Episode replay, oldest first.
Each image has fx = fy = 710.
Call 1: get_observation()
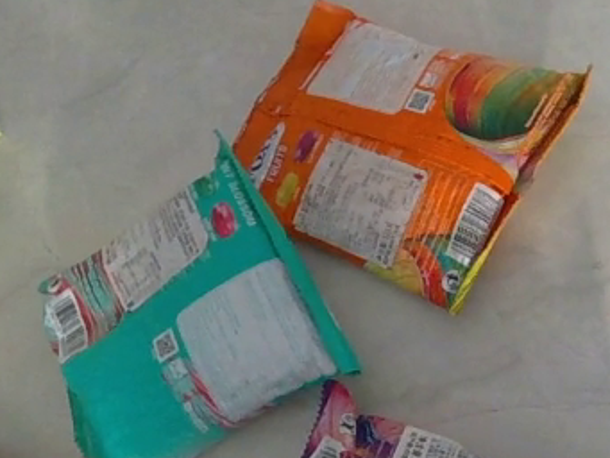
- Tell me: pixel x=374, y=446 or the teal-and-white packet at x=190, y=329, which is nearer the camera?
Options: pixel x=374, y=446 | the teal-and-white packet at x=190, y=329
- pixel x=374, y=446
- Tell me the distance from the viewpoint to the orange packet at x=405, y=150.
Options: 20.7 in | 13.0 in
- 13.0 in
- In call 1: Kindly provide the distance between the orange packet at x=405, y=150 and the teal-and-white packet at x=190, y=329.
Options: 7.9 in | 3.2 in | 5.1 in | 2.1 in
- 5.1 in
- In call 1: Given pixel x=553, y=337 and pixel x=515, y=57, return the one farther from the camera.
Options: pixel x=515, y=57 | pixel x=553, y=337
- pixel x=515, y=57
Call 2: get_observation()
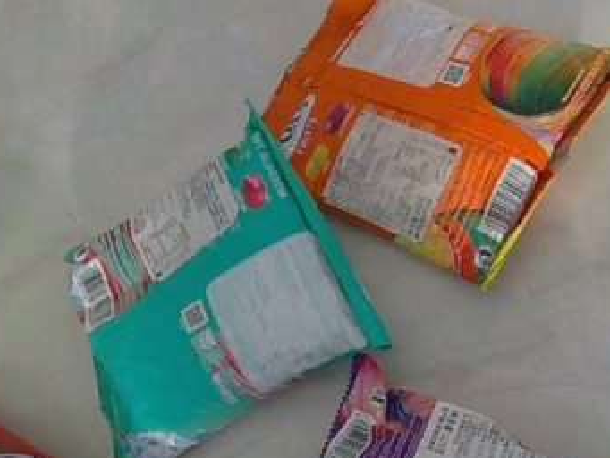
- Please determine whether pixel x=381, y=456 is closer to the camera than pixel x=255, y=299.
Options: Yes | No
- Yes
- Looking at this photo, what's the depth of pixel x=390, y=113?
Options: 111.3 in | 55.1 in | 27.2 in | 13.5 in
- 13.5 in
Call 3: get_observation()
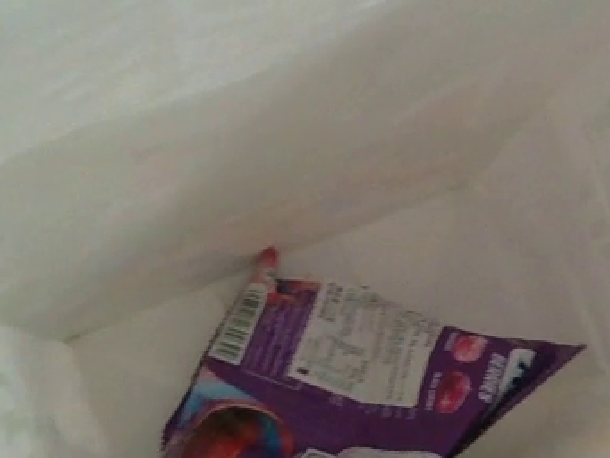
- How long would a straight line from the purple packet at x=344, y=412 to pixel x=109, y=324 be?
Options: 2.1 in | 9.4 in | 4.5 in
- 4.5 in
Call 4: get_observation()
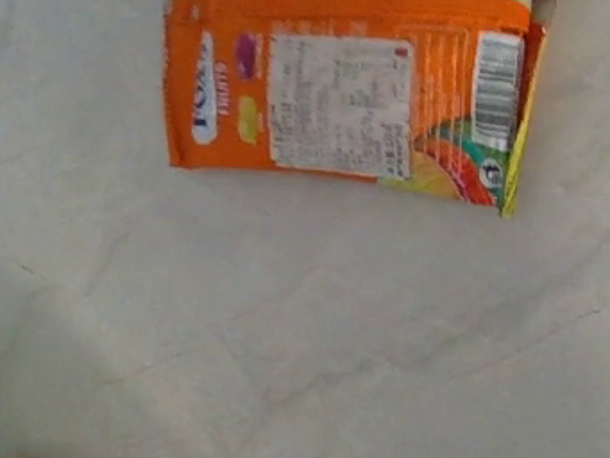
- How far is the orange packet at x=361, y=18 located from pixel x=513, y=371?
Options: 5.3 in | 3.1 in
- 5.3 in
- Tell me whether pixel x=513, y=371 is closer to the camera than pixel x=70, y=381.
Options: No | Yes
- Yes
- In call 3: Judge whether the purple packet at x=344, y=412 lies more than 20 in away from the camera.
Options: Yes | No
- No
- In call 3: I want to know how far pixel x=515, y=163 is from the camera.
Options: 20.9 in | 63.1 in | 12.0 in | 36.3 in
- 12.0 in
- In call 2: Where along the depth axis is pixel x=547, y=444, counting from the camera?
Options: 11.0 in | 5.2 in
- 11.0 in
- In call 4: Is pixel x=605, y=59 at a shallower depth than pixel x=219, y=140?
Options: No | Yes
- Yes
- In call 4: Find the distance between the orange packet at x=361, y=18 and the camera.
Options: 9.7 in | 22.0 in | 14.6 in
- 9.7 in
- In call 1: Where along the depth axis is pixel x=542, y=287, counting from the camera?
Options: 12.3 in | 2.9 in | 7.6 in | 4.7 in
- 12.3 in
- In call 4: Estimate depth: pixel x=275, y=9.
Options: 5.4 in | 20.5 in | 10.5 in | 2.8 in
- 10.5 in
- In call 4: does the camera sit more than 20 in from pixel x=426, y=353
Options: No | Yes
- No
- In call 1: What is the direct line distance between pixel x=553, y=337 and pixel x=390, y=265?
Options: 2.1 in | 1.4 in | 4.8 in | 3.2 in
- 3.2 in
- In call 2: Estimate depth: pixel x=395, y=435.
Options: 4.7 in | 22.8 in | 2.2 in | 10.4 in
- 10.4 in
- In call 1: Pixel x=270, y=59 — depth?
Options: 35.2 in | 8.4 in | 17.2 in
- 17.2 in
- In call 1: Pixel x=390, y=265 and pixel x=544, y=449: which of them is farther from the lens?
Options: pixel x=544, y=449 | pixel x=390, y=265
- pixel x=390, y=265
